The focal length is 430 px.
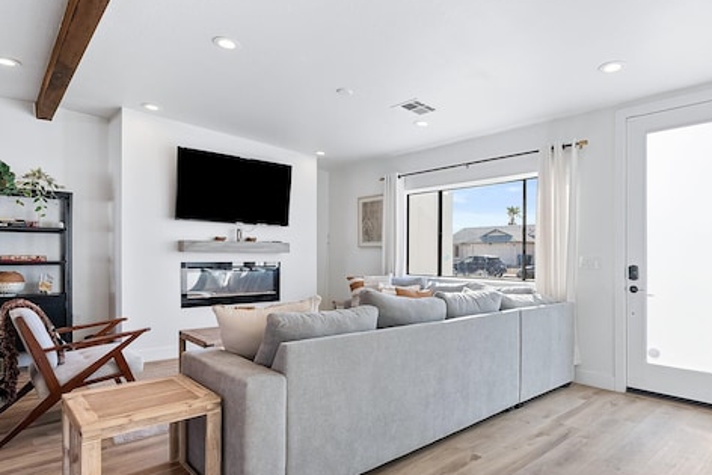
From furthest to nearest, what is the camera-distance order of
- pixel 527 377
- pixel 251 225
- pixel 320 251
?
pixel 320 251 → pixel 251 225 → pixel 527 377

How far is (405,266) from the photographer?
6.04 m

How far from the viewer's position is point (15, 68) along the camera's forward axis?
12.2 feet

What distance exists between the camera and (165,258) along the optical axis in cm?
482

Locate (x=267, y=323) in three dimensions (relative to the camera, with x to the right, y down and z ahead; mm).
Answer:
(-402, 402, 2015)

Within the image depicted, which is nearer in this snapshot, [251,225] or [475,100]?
[475,100]

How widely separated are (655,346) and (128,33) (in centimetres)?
455

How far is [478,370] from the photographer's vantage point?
2774 millimetres

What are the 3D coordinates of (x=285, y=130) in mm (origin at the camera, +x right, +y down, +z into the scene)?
(-766, -1185, 4999)

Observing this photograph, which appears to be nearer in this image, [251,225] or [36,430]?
[36,430]

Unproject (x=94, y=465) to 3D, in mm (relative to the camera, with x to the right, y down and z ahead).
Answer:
(-911, 801, 1535)

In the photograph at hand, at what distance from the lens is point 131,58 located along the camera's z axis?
3.32 m

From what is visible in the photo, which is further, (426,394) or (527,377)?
(527,377)

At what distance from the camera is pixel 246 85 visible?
3.74 meters

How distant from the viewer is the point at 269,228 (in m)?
5.71

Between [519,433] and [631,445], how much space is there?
2.17ft

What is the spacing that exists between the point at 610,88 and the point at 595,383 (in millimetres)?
2549

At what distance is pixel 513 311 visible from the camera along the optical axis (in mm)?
3122

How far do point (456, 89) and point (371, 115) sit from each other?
101 centimetres

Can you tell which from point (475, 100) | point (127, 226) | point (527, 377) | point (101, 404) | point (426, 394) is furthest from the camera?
point (127, 226)

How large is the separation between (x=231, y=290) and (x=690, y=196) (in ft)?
15.6

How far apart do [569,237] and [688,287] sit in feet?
3.37

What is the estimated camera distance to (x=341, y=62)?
127 inches
